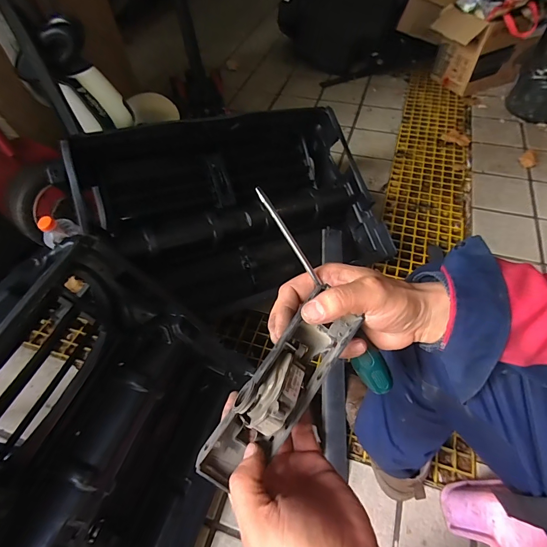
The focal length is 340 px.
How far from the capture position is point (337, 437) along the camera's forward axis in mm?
773

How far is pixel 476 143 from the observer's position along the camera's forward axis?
1471 millimetres

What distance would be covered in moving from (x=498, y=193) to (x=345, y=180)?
64.7cm

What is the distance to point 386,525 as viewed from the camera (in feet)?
2.31

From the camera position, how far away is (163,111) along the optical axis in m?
1.29

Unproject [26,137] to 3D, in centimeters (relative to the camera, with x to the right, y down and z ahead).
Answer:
(-74.4, -41.0, 102.6)

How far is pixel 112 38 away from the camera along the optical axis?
125.6 centimetres

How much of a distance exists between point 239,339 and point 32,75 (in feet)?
2.94

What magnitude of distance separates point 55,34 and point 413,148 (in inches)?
51.99

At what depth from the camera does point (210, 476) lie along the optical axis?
26.6 centimetres

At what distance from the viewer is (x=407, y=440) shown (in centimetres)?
56.4

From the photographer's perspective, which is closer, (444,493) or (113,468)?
(113,468)

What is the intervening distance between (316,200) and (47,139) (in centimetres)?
85.9

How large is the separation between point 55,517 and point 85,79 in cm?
103.5

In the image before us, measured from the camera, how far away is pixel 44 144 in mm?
1060

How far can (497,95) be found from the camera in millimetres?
1668

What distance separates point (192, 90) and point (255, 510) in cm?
156.3

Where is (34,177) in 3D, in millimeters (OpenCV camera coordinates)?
(-736, -297, 1052)

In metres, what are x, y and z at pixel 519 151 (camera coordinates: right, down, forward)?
(1.016, -0.504, 1.411)

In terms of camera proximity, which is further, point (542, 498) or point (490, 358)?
point (542, 498)

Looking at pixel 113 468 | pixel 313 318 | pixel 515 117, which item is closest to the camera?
pixel 313 318

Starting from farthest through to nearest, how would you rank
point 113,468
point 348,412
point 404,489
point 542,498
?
point 348,412 → point 404,489 → point 113,468 → point 542,498
